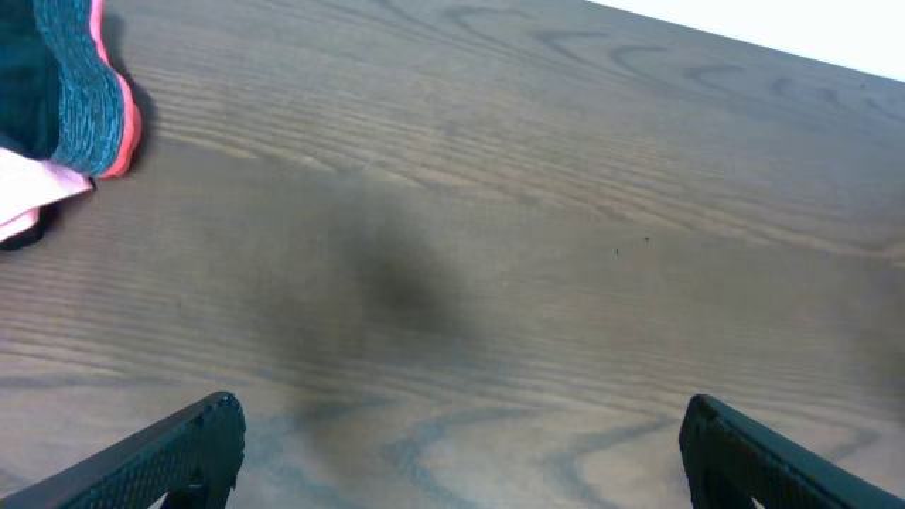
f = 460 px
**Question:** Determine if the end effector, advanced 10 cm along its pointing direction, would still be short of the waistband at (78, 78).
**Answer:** Yes

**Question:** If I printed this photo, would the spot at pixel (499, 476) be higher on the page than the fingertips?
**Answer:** No

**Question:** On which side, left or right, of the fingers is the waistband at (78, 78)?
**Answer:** Left

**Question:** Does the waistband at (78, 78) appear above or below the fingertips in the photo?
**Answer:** Above

